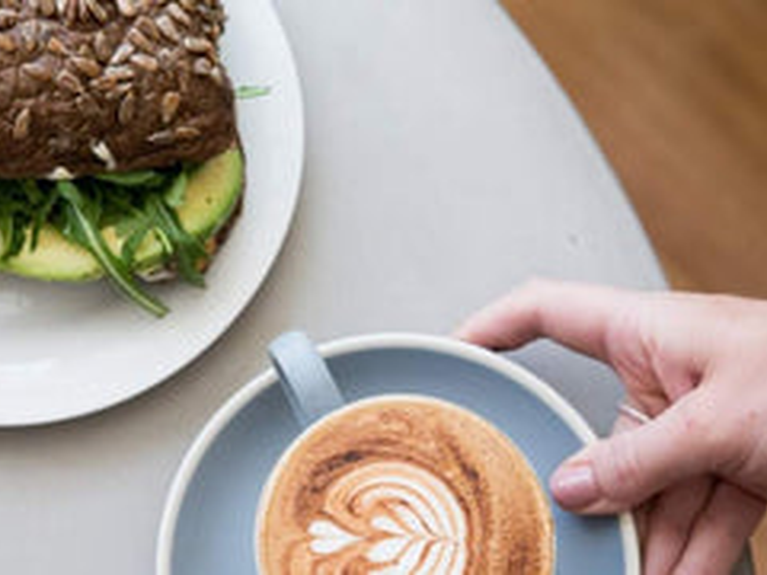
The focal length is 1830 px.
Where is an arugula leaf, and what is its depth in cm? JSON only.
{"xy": [100, 250], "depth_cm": 57.6}
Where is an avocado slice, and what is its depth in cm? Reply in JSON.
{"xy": [148, 257], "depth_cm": 57.6}
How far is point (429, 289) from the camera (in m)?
0.594
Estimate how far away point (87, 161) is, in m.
0.574
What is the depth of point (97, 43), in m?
0.561
